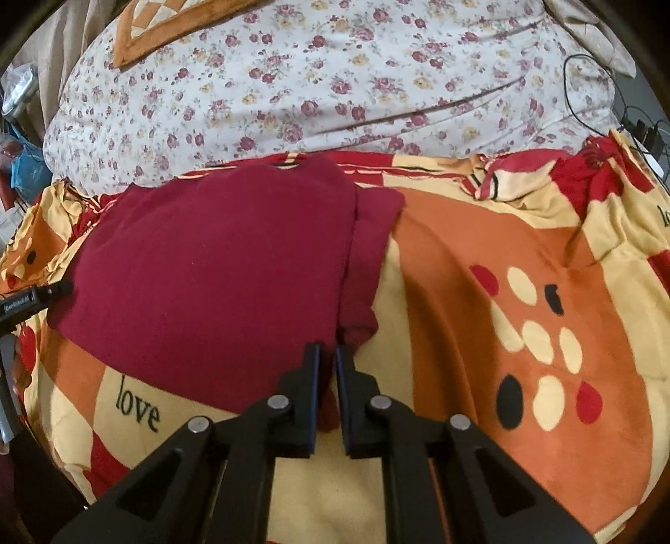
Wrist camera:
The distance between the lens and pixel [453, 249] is 186 millimetres.
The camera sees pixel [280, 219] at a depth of 185 millimetres.
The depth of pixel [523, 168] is 221 millimetres.
